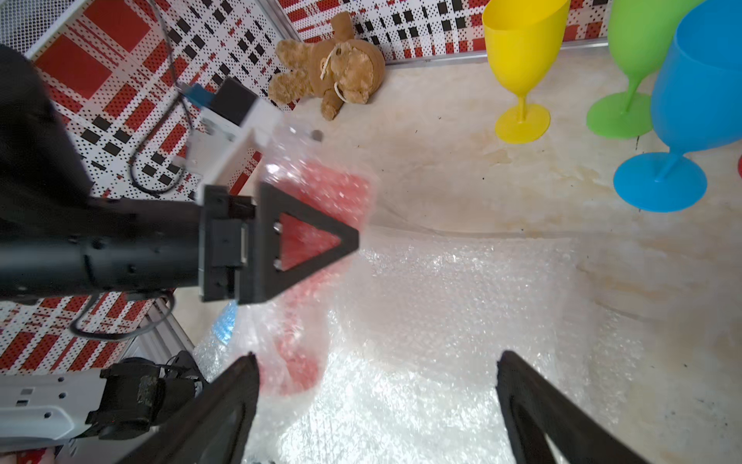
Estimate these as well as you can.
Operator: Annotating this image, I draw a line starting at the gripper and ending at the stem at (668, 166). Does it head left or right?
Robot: Right.
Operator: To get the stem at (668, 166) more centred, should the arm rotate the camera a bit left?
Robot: No.
